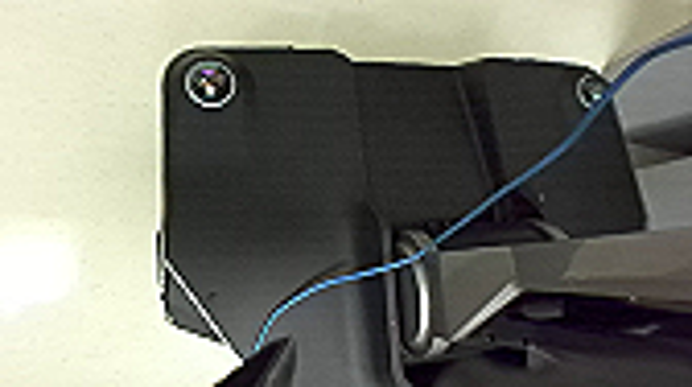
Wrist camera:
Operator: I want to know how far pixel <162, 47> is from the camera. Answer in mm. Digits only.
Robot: 696
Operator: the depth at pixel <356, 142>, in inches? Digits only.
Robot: 17.3
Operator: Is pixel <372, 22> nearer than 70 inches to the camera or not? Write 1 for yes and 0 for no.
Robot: 1
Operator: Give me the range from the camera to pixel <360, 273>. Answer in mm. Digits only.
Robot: 390
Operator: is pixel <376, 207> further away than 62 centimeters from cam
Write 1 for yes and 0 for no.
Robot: 0
